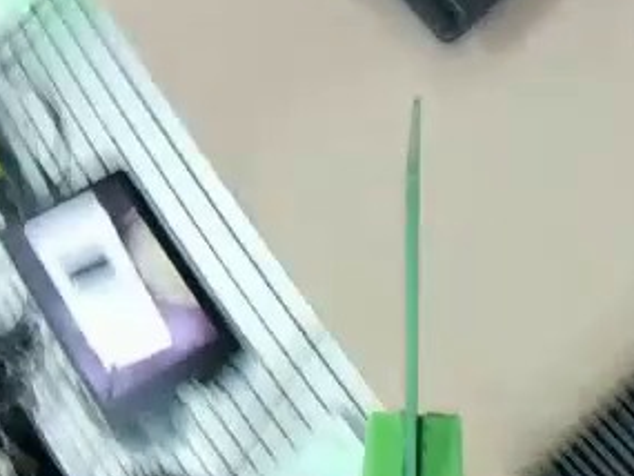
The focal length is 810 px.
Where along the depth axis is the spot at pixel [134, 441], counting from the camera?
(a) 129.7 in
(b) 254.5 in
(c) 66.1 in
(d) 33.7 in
d
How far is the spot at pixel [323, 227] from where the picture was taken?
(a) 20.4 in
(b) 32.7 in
a
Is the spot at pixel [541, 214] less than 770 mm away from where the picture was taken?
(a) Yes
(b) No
a
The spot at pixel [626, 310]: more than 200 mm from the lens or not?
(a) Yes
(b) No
a
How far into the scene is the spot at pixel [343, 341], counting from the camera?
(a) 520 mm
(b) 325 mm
a
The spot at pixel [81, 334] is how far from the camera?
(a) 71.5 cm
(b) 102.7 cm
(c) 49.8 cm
a
